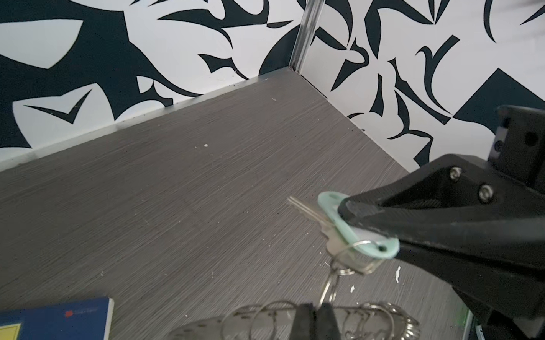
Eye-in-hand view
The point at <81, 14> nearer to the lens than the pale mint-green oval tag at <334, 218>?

no

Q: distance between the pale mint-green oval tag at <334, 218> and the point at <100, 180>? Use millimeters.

approx. 469 millimeters

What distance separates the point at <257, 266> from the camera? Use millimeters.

approx. 431 millimeters

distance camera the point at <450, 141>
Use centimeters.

approx. 61.7 centimeters

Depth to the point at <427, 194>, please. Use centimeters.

approx. 12.4 centimeters

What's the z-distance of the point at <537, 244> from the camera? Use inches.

approx. 3.1 inches

